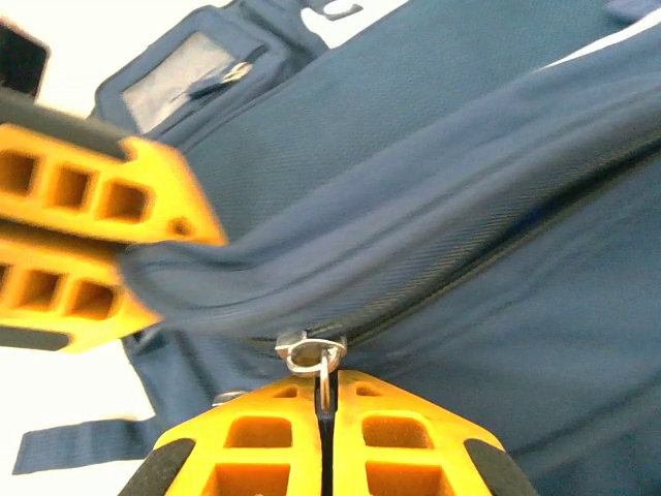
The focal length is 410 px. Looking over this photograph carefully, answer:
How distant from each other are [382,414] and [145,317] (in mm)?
70

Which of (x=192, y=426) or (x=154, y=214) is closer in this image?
(x=192, y=426)

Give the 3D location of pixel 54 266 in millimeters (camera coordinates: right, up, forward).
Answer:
(-65, -5, 96)

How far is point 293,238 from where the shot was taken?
0.105 meters

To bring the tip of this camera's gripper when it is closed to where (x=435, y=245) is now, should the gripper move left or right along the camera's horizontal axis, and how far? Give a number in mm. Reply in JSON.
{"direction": "right", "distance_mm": 23}

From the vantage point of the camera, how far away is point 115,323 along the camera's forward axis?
105 mm

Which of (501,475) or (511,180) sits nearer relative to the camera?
(501,475)

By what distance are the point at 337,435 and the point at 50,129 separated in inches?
3.48

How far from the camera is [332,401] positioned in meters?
0.079

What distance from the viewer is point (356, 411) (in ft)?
0.237

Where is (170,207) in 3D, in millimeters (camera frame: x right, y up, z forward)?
(-41, 10, 105)

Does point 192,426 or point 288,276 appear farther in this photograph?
point 288,276

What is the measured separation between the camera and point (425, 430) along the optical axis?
6.8 centimetres

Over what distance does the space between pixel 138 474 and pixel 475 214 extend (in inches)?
3.19

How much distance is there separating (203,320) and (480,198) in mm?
70

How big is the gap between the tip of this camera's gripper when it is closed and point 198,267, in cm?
4.5

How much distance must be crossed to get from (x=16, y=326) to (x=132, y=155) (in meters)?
0.049

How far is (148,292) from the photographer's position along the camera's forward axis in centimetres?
10.0

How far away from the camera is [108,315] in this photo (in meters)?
0.105

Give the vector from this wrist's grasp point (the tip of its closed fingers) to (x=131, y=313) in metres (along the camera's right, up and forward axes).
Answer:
(-0.052, 0.016, 0.012)

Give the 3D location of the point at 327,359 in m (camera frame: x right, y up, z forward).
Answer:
(0.000, -0.024, 0.085)

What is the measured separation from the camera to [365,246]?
0.301 feet

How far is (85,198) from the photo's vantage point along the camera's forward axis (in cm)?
10.3
